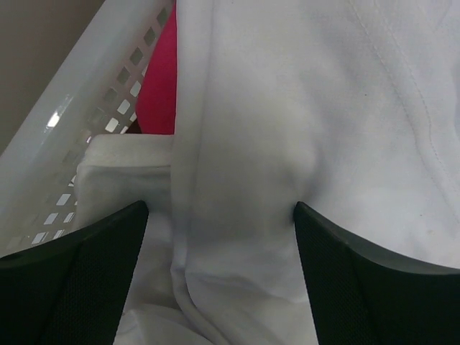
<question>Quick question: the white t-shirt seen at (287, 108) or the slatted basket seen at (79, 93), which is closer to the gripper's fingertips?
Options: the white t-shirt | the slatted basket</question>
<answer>the white t-shirt</answer>
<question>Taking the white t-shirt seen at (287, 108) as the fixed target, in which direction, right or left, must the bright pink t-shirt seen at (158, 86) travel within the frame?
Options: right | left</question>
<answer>right</answer>
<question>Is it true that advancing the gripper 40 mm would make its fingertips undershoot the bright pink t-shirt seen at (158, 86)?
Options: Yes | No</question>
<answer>No</answer>
